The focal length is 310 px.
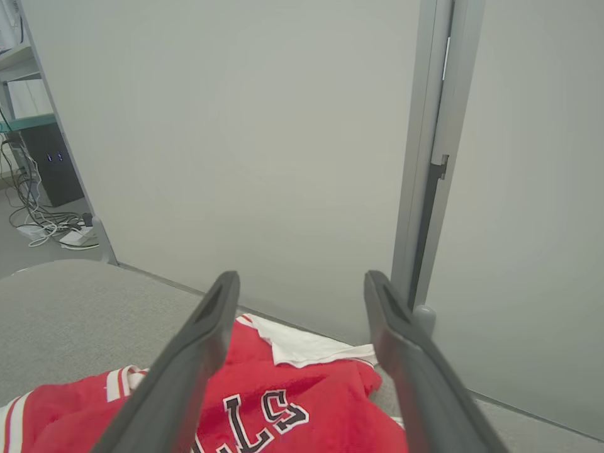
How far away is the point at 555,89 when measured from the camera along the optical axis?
0.35 m

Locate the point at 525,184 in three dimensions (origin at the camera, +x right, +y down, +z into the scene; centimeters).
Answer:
(28.5, -5.4, 40.1)

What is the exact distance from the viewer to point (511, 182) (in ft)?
1.34

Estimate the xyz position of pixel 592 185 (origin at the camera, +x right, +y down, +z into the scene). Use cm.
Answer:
(34.2, -4.9, 36.6)

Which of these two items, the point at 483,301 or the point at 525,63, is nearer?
the point at 525,63

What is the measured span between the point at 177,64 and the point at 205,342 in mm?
654

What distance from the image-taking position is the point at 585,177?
14.42 inches

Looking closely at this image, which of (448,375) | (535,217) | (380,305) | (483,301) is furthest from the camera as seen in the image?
(483,301)

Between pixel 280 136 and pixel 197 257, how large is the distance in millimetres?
428

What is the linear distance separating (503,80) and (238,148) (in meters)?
0.43

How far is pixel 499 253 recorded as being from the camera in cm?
44.6

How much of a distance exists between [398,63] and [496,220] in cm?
25.0

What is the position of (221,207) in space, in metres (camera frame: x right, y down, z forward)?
(-0.178, -0.041, 0.692)

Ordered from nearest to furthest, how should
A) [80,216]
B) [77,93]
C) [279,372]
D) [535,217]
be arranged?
1. [279,372]
2. [535,217]
3. [77,93]
4. [80,216]

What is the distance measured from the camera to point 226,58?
547 mm

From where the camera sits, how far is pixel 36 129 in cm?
157.9

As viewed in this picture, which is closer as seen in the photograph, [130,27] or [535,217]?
[535,217]

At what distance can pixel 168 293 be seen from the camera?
1.335ft

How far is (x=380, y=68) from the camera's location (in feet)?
1.44

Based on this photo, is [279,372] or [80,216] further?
[80,216]

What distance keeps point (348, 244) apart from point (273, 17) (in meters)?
0.38

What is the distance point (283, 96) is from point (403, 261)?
340 mm

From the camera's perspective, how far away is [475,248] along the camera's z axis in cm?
46.1
